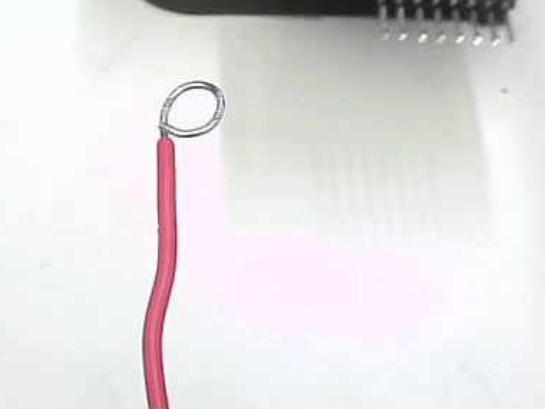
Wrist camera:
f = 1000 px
estimated 3D distance, point column 304, row 299 to point column 26, row 165: 10.5 centimetres
measured depth of point column 304, row 299: 30.8 centimetres
point column 278, row 49–point column 65, row 118 distance: 8.1 centimetres
distant one of point column 65, row 399, point column 65, row 118: point column 65, row 118
point column 26, row 228 to point column 20, row 138 straight line: 3.7 centimetres
